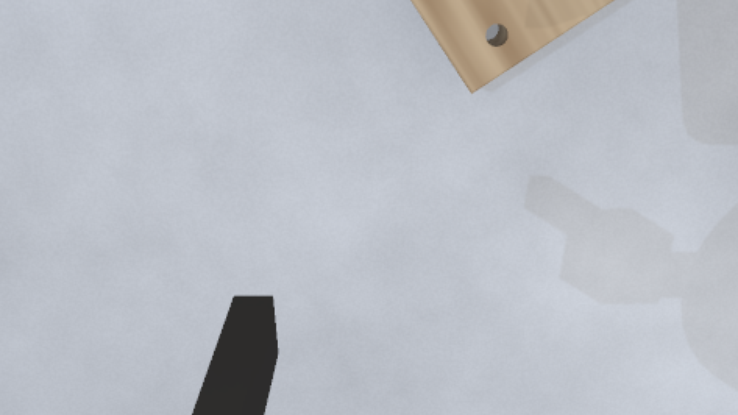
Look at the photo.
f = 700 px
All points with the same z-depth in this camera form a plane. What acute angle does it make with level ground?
21°.
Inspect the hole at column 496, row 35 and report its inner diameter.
0.005 m.
